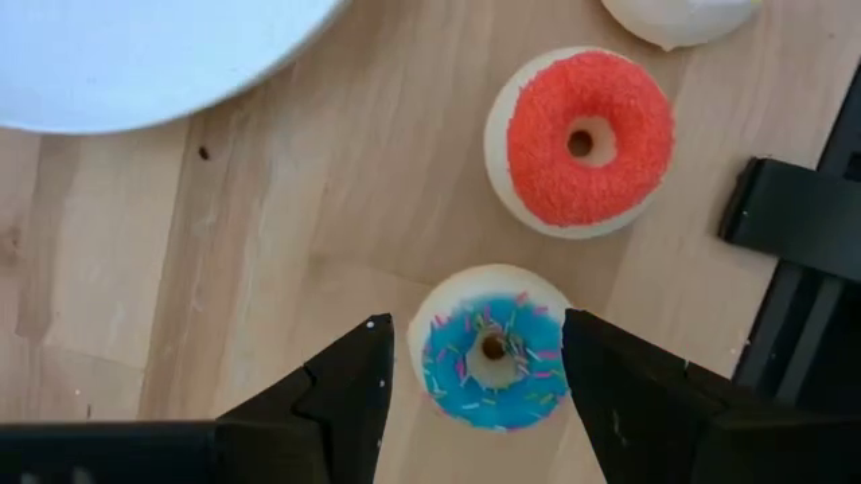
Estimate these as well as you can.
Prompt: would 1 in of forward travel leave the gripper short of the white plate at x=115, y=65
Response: Yes.

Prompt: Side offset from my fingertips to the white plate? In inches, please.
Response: I'd say 4.1 in to the left.

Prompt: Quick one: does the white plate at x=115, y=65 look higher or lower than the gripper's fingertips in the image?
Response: The white plate at x=115, y=65 is higher in the image.

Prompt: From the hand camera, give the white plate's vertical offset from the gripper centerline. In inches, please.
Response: 2.4 in up in the tool frame.

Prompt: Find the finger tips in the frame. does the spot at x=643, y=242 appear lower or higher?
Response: The spot at x=643, y=242 is higher in the frame.

